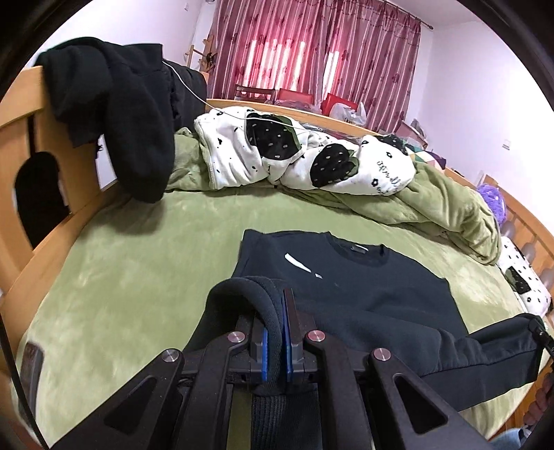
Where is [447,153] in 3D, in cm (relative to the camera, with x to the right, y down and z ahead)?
(173.7, -86.9, 146.2)

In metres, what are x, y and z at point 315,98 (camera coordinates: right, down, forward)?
(0.433, -1.462, 1.819)

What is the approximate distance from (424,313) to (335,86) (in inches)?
92.68

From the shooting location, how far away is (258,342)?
77 millimetres

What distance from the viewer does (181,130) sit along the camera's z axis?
1.783ft

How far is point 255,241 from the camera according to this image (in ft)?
1.334

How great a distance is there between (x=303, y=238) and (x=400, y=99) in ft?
8.503

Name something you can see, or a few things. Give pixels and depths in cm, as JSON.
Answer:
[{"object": "dark sweatshirt", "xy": [364, 280], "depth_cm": 40.6}, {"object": "green bed cover", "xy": [139, 263], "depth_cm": 33.8}]

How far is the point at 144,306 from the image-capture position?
0.274 m

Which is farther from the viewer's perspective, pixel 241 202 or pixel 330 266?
pixel 241 202

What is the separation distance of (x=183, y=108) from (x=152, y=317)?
570mm

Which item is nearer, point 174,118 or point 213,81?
point 174,118

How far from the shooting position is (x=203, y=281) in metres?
0.342

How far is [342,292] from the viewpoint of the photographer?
0.367m

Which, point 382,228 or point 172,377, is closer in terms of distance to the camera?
point 172,377

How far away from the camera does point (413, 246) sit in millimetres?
584

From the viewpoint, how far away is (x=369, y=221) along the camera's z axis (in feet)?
2.136

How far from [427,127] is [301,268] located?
260.3 centimetres
